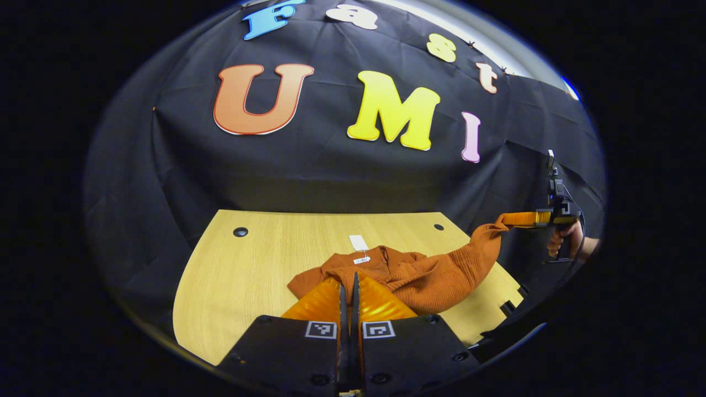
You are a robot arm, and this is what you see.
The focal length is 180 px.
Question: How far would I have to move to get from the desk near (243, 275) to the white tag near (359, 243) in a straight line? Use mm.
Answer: 356

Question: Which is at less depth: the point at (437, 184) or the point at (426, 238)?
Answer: point at (426, 238)

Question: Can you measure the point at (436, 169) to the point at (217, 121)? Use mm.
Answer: 828

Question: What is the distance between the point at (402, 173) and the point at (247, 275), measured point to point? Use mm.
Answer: 621

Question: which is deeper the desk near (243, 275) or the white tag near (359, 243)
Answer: white tag

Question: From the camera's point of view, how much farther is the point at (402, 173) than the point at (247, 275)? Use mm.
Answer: 294

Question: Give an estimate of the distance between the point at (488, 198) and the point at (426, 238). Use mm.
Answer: 631

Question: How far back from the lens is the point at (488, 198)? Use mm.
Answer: 845

